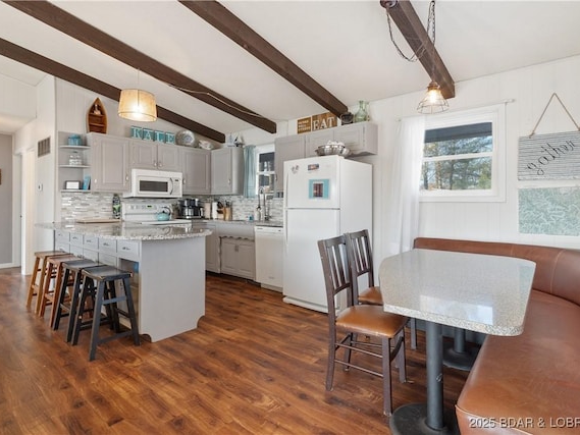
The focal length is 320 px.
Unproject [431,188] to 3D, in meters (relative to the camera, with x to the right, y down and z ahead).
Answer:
(1.54, -0.31, 3.52)

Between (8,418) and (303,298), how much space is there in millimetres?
2510

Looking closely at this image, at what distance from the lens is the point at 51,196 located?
4.52m

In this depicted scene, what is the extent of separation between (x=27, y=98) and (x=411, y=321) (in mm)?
6061

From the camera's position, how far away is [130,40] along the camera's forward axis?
11.3 feet

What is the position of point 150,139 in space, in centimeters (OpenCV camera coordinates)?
(-227, -128, 523)

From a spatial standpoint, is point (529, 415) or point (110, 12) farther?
point (110, 12)

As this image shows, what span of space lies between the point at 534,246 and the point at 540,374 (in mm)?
1784

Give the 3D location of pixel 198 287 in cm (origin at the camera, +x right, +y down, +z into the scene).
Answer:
(-85, 65, 298)

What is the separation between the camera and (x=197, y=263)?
297 cm

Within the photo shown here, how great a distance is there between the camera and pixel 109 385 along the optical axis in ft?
6.65

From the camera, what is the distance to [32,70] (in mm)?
4455

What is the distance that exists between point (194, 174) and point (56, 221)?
2.09 metres

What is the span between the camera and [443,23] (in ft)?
8.38

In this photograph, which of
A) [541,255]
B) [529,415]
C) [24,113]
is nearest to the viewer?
[529,415]

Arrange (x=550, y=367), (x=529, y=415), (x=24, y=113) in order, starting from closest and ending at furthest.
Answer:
(x=529, y=415) → (x=550, y=367) → (x=24, y=113)

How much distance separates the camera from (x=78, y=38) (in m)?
3.35

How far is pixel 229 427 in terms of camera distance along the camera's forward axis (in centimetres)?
166

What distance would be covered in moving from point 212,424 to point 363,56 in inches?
125

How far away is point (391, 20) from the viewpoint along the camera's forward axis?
259 centimetres

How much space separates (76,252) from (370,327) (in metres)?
3.46

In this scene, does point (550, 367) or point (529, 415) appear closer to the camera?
point (529, 415)

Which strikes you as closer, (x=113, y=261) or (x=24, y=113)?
(x=113, y=261)
